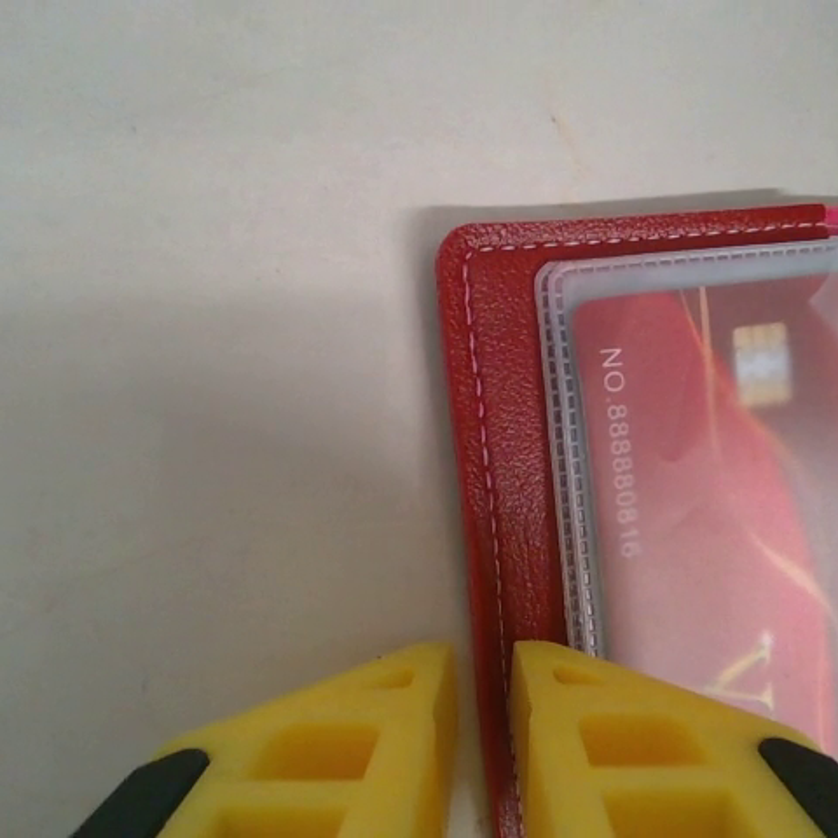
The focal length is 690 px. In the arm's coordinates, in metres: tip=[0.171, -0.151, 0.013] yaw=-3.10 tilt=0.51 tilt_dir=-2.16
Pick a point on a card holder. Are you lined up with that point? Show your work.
Card holder: pixel (498, 507)
Spot straight below the gripper: (483, 673)
Error right in the image ≈ 0.001 m
Error up in the image ≈ 0.023 m
Image right, in the arm's axes = (cos(yaw), sin(yaw)) = (cos(-3.10), sin(-3.10)) = (-0.999, -0.042)
Image up, in the arm's axes = (-sin(yaw), cos(yaw)) = (0.042, -0.999)
Move = error right × image right + error up × image up = 0.001 × (-0.999, -0.042) + 0.023 × (0.042, -0.999) = (0.000, -0.023) m
New position = tip + move = (0.171, -0.151) + (0.000, -0.023) = (0.171, -0.174) m
Distance to move = √(0.000² + (-0.023)²) = 0.023 m
Lined up (within 0.02 m)? 0.023 ≥ 0.02, so no
